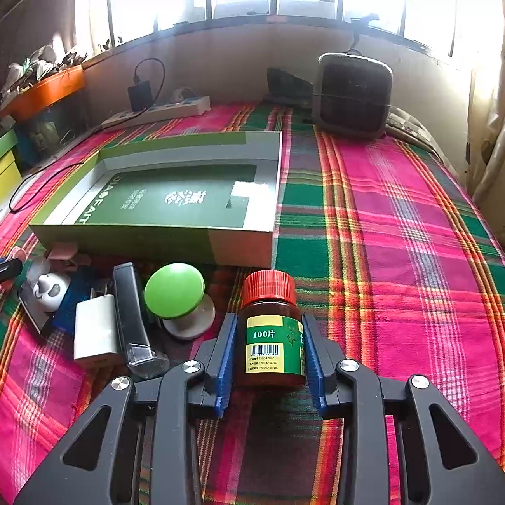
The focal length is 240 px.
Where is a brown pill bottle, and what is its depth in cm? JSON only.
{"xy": [269, 362], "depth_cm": 8.8}
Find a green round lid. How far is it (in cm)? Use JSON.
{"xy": [174, 290], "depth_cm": 11.4}
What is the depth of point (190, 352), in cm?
12.3
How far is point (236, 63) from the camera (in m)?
0.384
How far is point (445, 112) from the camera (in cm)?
36.3
